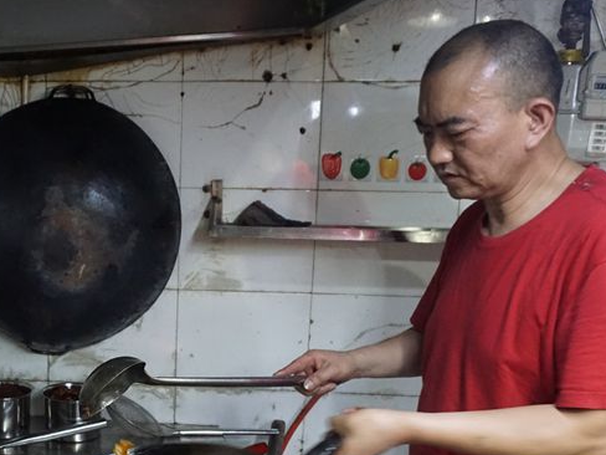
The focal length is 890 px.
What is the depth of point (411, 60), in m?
1.726
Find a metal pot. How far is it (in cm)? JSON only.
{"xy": [0, 409], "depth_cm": 172.4}
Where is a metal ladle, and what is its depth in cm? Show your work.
Pixel: (135, 374)
Edges: (81, 387), (304, 377)
Size in the image = √((304 - 81)² + (387 - 377)²) = 223 px
Real size ≈ 34.6 cm
Depth = focal length · real size / size in the image = 890 · 34.6 / 223 = 138.1 cm
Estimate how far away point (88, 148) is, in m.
1.770
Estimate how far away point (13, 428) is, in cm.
174.3
